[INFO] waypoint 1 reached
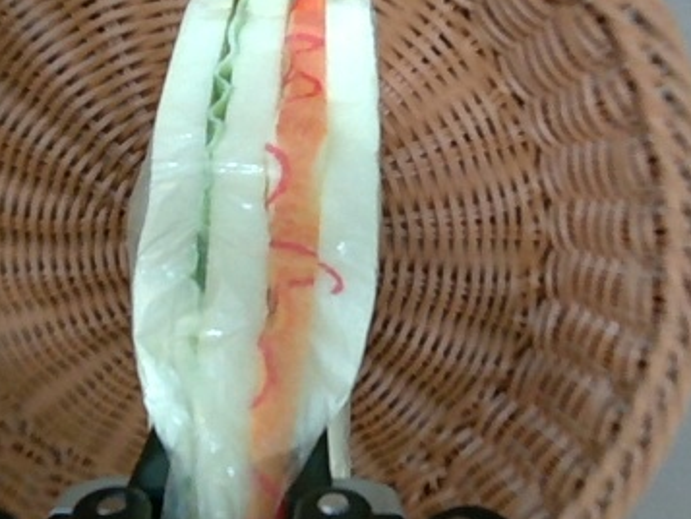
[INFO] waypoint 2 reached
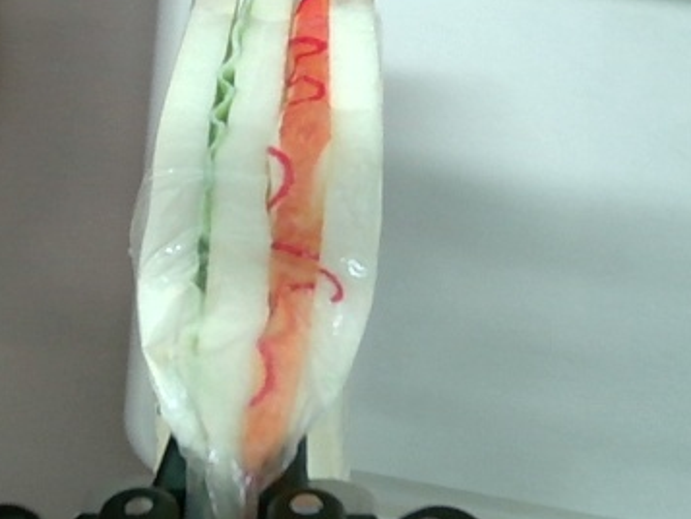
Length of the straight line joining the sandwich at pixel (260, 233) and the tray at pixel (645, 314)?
Going straight from the sandwich at pixel (260, 233) to the tray at pixel (645, 314) covers 257 mm.

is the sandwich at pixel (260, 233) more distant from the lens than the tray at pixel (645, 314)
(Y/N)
N

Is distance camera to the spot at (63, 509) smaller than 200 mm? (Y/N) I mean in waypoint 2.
N

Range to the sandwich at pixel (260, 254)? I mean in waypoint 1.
The sandwich at pixel (260, 254) has a depth from the camera of 143 mm.

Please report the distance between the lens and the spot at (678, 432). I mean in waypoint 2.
The distance between the camera and the spot at (678, 432) comes out to 362 mm.

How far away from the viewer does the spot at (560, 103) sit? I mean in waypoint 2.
The spot at (560, 103) lies at roughly 320 mm from the camera.

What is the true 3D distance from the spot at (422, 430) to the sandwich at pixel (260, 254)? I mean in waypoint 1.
The sandwich at pixel (260, 254) lies at a distance from the spot at (422, 430) of about 153 mm.

